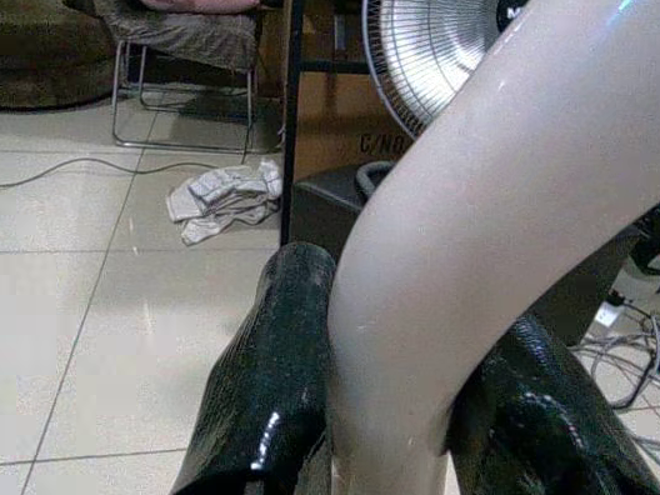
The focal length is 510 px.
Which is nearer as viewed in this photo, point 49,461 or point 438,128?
point 438,128

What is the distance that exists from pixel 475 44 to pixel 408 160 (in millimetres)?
689

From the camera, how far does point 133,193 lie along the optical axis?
1320 millimetres

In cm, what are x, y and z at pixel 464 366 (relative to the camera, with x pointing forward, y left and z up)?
(6.3, -1.7, -1.5)

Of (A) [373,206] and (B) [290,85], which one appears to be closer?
(A) [373,206]

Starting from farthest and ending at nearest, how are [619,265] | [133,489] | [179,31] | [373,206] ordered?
[179,31], [619,265], [133,489], [373,206]

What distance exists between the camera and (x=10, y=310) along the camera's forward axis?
0.951m

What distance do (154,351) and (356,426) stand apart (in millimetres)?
911

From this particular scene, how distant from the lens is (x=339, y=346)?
0.217 ft

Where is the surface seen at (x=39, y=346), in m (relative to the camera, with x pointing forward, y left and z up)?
(0.897, 0.512, -0.175)

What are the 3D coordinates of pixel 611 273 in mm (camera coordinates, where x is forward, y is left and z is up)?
(901, -511, -46)

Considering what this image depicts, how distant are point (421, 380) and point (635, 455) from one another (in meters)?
0.029

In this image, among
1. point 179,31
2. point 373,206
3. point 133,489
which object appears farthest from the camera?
point 179,31

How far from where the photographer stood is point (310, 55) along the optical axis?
0.950 metres

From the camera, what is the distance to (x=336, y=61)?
36.67 inches

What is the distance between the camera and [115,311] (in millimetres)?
975

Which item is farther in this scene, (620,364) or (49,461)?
(620,364)

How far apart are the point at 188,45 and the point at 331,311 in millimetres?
1467

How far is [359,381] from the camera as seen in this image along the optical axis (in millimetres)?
66

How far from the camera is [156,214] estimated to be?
1.252 m

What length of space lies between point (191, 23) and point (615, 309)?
4.204 ft

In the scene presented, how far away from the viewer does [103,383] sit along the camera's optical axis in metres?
0.852

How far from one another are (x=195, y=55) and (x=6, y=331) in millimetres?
856
